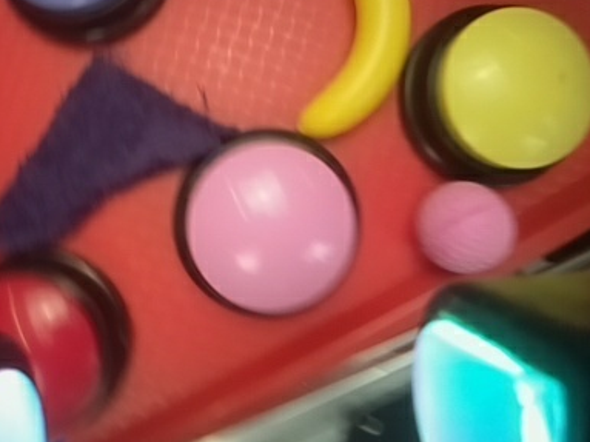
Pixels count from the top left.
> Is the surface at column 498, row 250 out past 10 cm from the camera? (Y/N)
Y
